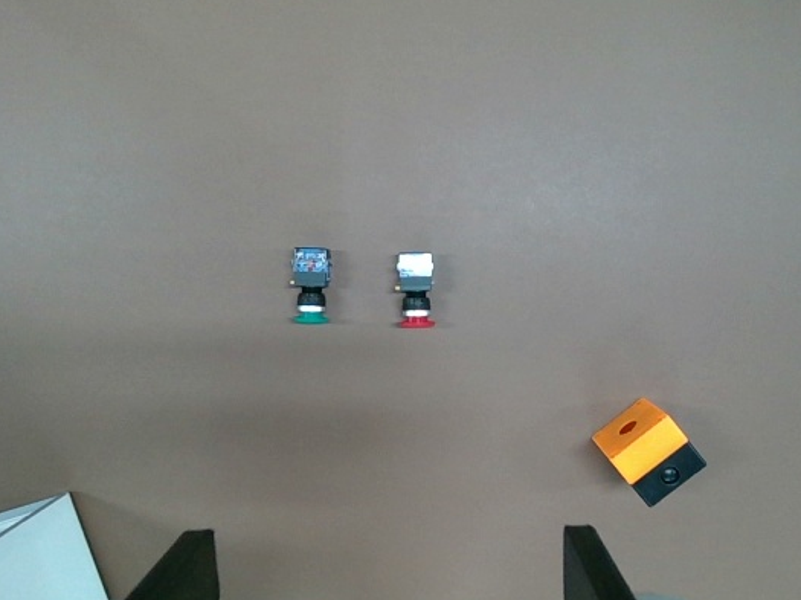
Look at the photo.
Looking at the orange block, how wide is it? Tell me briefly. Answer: Around 7.1 cm, I'd say.
